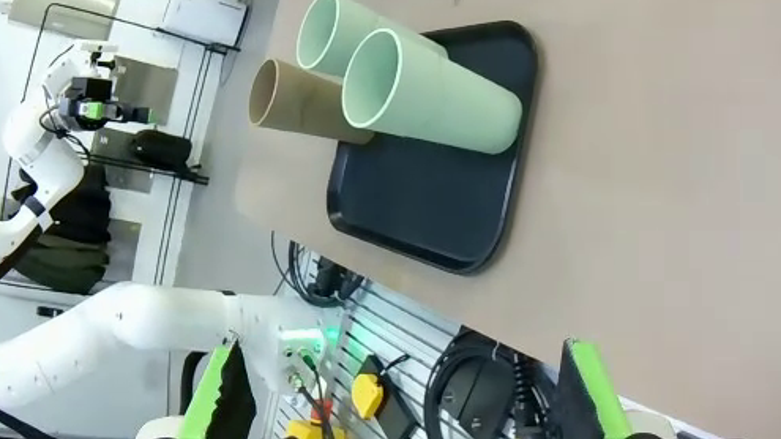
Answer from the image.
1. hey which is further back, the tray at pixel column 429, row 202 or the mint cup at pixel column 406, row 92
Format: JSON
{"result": "tray"}
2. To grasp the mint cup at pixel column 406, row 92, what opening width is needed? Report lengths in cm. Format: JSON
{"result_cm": 7.2}
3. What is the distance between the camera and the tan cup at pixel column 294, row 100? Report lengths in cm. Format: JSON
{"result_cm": 65.9}
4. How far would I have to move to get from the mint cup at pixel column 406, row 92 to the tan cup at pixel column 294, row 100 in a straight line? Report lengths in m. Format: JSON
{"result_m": 0.250}
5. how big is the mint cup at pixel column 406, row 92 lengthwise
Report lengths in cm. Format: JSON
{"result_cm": 17.1}
